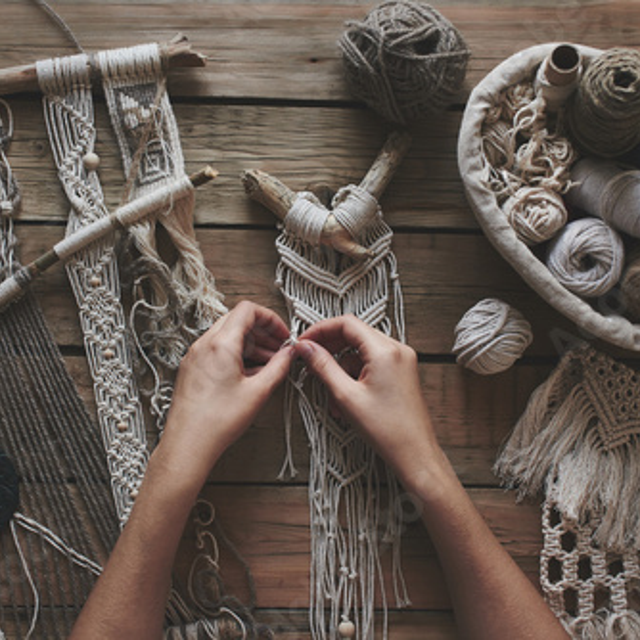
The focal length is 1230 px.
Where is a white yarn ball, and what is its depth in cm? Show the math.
Location: (587, 257)
Opposite edges: (583, 296), (591, 219)
Size in the image = √((591 − 583)² + (296 − 219)²) = 77 px
Real size ≈ 6.8 cm
Distance = focal length × real size ÷ size in the image = 1230 × 6.8 ÷ 77 = 108.6 cm
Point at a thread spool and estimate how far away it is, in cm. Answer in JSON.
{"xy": [629, 202], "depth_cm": 106.8}
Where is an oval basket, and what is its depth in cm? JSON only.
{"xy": [543, 278], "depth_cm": 108.7}
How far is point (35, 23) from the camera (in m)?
1.17
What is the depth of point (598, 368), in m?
1.14
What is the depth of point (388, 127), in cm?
116.9
